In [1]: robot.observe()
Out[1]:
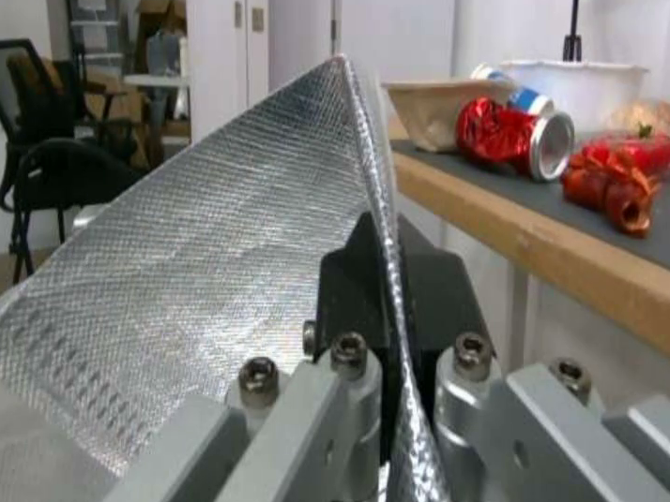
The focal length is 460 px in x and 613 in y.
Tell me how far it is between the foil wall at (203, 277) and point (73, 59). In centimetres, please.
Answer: about 368.8cm
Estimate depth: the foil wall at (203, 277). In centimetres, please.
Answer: about 18.0cm
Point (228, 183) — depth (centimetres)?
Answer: about 17.5cm
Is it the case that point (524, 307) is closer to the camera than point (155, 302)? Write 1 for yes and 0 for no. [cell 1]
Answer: 0
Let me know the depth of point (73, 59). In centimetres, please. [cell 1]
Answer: about 322.3cm
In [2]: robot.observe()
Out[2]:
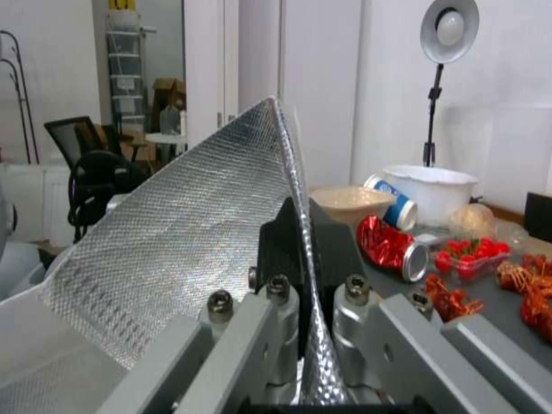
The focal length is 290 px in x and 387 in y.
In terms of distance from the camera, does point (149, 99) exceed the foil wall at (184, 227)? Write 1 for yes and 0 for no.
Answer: 1
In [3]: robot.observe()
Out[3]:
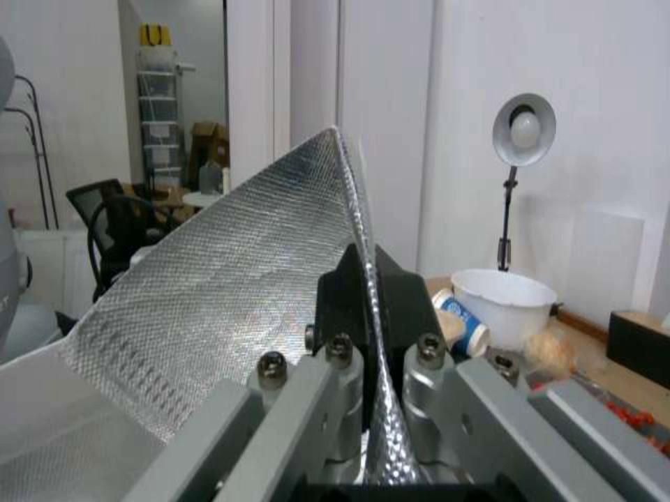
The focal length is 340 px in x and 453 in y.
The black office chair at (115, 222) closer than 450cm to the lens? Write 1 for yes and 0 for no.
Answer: 1
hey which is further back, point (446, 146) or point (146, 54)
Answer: point (146, 54)
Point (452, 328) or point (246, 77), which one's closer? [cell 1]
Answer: point (452, 328)
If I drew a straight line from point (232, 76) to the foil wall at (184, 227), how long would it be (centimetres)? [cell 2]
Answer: about 100.1cm
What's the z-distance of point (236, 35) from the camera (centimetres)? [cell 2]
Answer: about 108.5cm
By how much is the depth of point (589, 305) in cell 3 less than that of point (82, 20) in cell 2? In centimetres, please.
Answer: 177.2cm
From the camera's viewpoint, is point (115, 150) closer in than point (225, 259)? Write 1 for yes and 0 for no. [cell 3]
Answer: 0
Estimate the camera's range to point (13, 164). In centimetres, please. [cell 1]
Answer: about 166.7cm
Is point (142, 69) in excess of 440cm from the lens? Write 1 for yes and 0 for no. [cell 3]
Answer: 0
